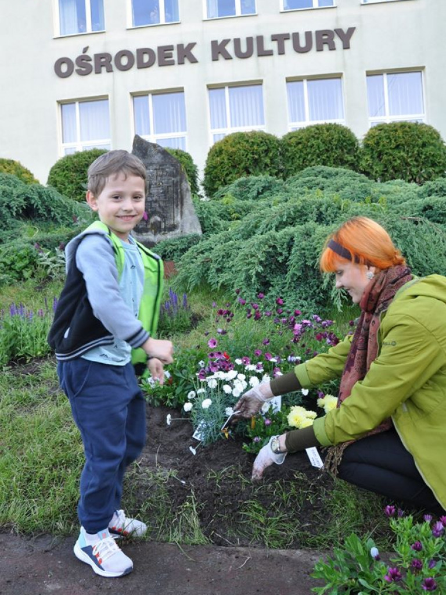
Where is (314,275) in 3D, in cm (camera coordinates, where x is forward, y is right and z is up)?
(460, 75, 18)

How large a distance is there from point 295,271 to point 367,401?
7.77 feet

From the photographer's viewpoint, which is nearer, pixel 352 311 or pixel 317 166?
pixel 352 311

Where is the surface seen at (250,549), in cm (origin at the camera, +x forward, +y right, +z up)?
(228, 11, -102)

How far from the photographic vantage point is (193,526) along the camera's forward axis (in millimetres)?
2447

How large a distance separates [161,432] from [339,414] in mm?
1218

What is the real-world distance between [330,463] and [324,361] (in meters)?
0.51

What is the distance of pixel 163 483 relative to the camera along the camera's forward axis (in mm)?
2736

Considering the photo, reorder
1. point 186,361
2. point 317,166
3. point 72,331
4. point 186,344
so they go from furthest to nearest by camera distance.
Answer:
point 317,166 > point 186,344 > point 186,361 > point 72,331

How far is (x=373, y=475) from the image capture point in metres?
2.38

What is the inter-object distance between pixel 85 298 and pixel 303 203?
3600 millimetres

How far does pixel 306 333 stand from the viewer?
3865 mm

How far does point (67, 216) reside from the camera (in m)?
8.54

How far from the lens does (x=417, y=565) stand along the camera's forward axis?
1558 mm

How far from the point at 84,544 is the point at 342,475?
3.65ft

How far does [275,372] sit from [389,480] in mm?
935

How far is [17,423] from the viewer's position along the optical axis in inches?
126

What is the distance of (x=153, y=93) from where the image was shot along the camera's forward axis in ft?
48.9

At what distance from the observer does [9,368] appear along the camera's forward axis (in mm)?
3898

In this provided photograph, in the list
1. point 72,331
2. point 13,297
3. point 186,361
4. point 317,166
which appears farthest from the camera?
point 317,166

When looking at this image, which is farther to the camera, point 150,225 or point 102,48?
point 102,48

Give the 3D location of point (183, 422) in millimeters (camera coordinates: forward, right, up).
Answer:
(3191, -226, -712)

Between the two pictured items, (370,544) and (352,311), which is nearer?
(370,544)
